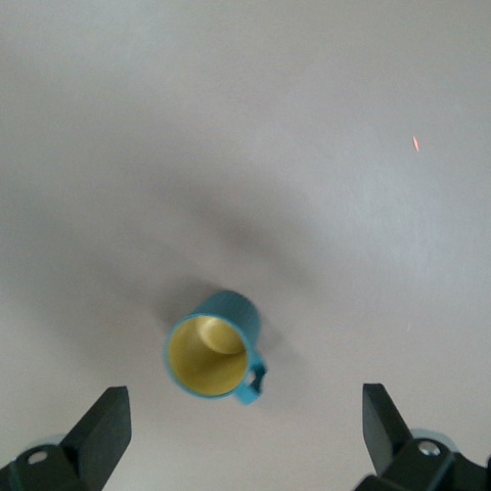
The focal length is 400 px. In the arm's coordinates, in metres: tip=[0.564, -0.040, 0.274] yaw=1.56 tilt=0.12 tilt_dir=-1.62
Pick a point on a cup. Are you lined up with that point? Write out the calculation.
Cup: pixel (211, 347)
Where the gripper would land: (290, 273)
Offset right in the picture: about -0.089 m
Offset up in the picture: about -0.082 m
Picture right, in the arm's axes = (cos(yaw), sin(yaw)) = (cos(1.56), sin(1.56)) = (0.011, 1.000)
Picture up, in the arm's axes = (-sin(yaw), cos(yaw)) = (-1.000, 0.011)
Move = offset right * picture right + offset up * picture up = -0.089 * (0.011, 1.000) + (-0.082) * (-1.000, 0.011) = (0.081, -0.090) m
Goal = tip + move = (0.564, -0.040) + (0.081, -0.090) = (0.645, -0.130) m
Length of the move = sqrt(0.081^2 + (-0.090)^2) = 0.121 m
Lined up (within 0.02 m)? 0.121 >= 0.02, so no
